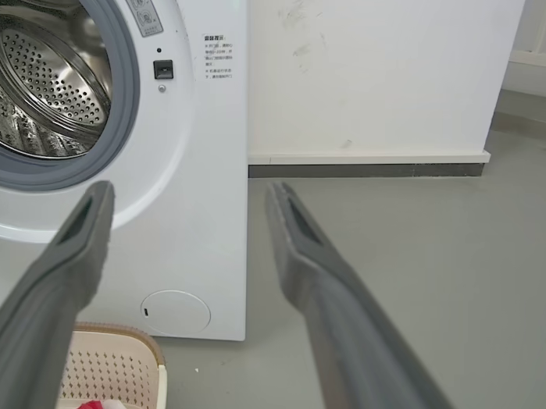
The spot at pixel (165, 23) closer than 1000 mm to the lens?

yes

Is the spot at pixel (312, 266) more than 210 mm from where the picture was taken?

no

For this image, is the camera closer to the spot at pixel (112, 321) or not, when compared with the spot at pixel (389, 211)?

yes

